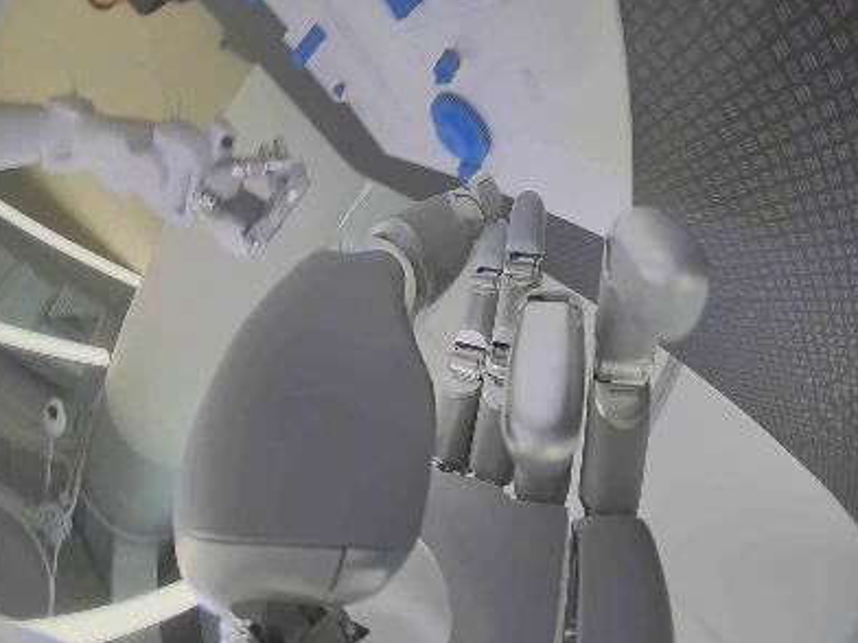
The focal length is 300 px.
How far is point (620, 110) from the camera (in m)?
0.122
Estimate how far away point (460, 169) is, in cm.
27.0
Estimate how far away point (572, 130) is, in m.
0.160
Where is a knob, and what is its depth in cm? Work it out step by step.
Pixel: (460, 125)
Edge pixels: (440, 94), (480, 161)
Apparent span = sqrt((480 - 440)^2 + (161 - 94)^2) = 78 px
Actual span: about 5.7 cm
Depth = focal length * actual span / apparent span = 300 * 5.7 / 78 = 21.9 cm
